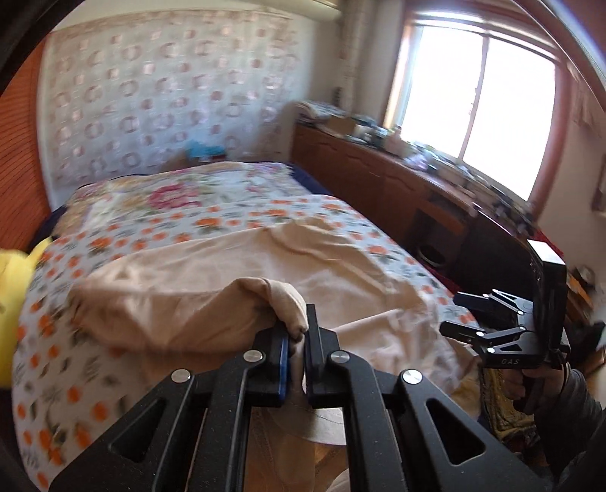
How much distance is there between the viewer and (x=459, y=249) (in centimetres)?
72.7

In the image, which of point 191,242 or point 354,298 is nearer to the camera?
point 354,298

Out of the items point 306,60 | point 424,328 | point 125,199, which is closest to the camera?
point 424,328

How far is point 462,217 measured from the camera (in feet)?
3.54

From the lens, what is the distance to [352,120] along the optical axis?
5.616 ft

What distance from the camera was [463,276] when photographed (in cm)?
73.3

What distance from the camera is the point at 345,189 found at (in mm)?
1755

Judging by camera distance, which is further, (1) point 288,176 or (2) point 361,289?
(1) point 288,176

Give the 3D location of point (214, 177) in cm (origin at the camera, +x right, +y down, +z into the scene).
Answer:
(-45.1, -42.4, 118.3)

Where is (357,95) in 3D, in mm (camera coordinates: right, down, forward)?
(578, -1527, 1818)

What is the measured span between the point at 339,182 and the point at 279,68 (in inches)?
48.41

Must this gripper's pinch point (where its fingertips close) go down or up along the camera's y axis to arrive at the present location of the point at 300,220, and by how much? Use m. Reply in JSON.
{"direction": "up", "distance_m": 0.091}

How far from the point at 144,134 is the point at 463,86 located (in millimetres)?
2516

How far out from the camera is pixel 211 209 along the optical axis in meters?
0.42

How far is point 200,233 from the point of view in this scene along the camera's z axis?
1.177ft

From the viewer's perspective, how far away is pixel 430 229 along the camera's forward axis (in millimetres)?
1496

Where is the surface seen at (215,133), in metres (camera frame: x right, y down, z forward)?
(-0.714, -1.064, 1.772)

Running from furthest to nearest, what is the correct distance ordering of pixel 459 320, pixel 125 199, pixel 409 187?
1. pixel 409 187
2. pixel 125 199
3. pixel 459 320

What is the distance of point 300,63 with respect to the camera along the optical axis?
5.508 ft

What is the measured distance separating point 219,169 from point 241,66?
1112 millimetres

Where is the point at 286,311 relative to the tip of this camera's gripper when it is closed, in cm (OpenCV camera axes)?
(-0.5, -1.0, -3.0)

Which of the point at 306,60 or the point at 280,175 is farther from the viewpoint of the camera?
the point at 306,60

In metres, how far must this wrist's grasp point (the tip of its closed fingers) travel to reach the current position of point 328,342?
0.04

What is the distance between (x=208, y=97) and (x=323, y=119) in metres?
1.02

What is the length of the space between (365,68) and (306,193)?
1.59 metres

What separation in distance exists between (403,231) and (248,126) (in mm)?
1585

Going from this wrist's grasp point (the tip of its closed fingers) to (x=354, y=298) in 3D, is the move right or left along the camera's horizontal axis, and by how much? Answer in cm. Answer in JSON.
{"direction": "right", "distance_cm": 7.3}
